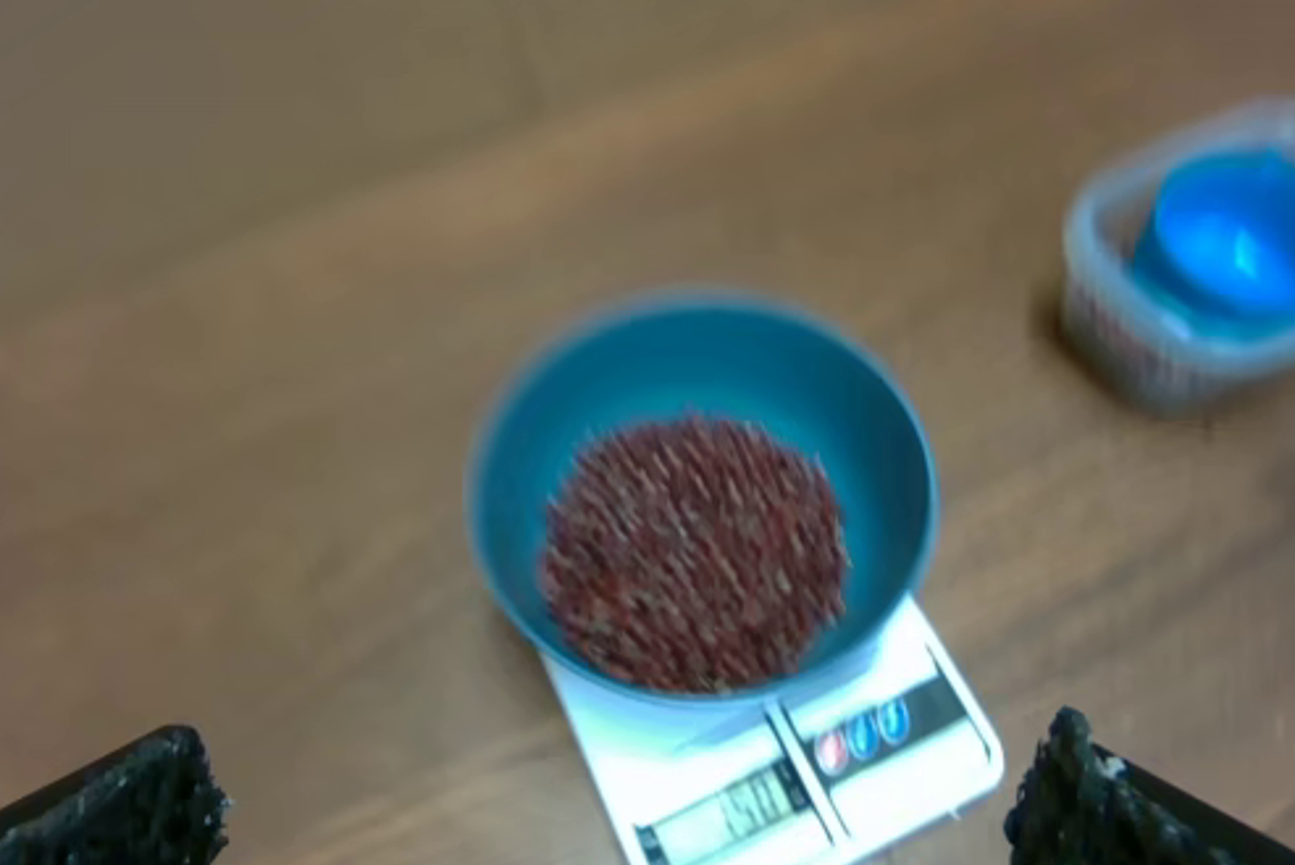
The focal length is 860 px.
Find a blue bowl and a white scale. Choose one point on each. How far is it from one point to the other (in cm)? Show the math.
Blue bowl: pixel (721, 356), depth ~ 36.7 cm
White scale: pixel (768, 790), depth ~ 33.4 cm
Offset across the image ~ 17.5 cm
Depth offset = 36.7 - 33.4 = 3.3 cm
Straight-line distance = sqrt(offset across the image**2 + depth offset**2) = sqrt(17.5**2 + 3.3**2) = 17.8 cm
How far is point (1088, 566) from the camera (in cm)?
38.8
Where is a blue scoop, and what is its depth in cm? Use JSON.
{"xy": [1264, 245], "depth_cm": 41.5}
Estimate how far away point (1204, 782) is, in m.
0.340
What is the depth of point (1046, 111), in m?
0.537
